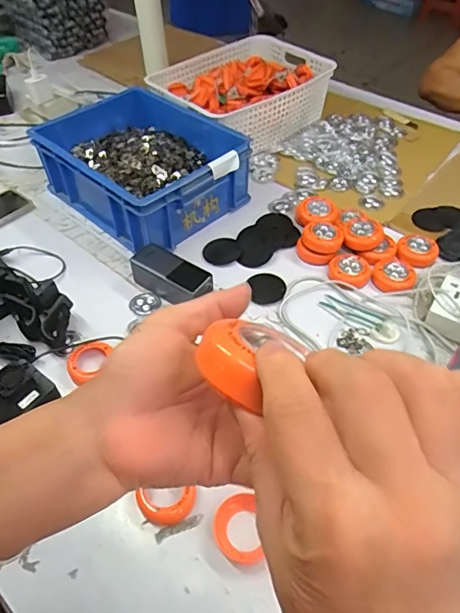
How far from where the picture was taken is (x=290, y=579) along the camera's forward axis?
5.94 inches

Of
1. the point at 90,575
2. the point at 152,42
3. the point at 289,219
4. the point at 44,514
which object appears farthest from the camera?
the point at 152,42

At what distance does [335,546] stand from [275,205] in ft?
2.652

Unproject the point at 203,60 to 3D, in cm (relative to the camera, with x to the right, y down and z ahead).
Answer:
(-6.4, -59.5, 110.9)

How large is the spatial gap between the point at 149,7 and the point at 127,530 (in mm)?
1292

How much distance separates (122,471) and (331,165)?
88.6cm

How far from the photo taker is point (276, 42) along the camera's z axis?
1110mm

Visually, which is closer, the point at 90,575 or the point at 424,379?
the point at 424,379

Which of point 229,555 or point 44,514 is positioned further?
point 229,555

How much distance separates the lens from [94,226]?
0.856 metres

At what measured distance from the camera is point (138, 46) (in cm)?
146.0

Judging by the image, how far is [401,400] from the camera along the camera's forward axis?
0.150 meters

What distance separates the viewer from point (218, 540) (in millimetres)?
489

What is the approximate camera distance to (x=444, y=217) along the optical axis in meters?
0.856

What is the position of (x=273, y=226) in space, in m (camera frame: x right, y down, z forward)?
(0.080, -0.145, 0.838)

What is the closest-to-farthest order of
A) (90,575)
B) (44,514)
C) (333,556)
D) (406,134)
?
(333,556) < (44,514) < (90,575) < (406,134)

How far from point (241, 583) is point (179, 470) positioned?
12.38 inches

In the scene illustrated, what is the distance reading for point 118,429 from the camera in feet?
0.724

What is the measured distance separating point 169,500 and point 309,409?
41.4cm

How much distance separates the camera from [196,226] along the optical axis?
0.838 metres

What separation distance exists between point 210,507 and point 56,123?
76.9 cm

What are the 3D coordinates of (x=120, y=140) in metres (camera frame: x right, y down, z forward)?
(-0.223, -0.339, 0.937)

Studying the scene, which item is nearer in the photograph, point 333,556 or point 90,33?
point 333,556
